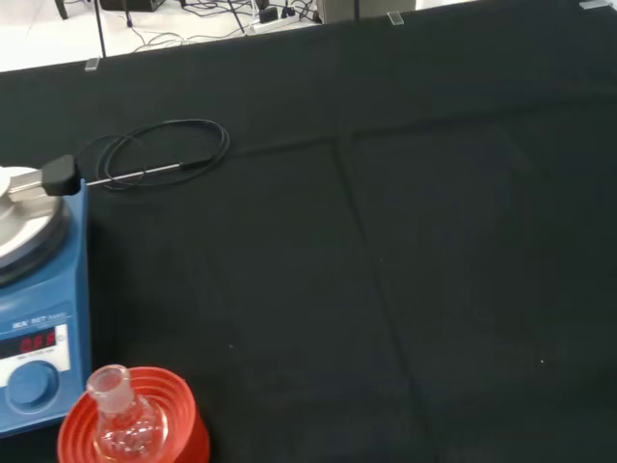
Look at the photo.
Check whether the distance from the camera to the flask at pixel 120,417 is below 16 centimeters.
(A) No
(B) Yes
A
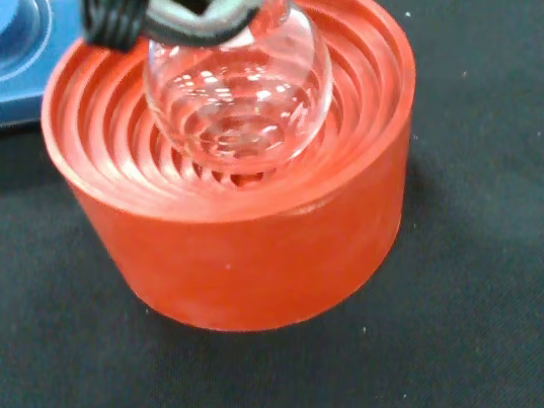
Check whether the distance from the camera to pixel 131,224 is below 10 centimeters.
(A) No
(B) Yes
A
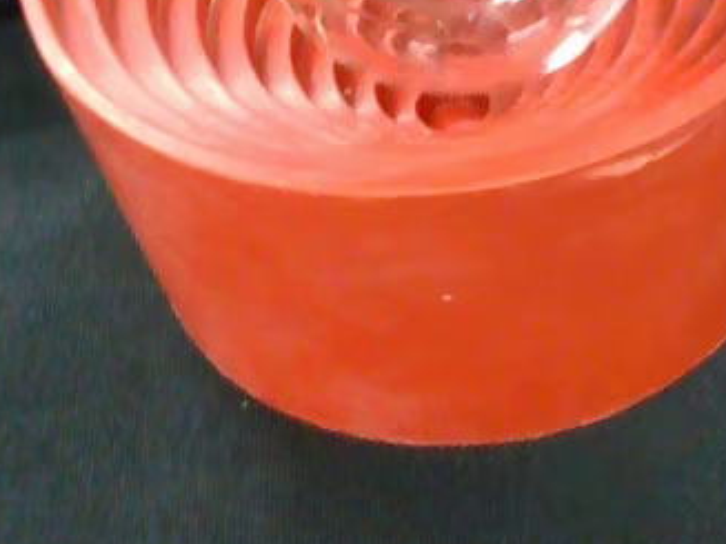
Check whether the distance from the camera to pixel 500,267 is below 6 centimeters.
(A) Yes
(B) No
B
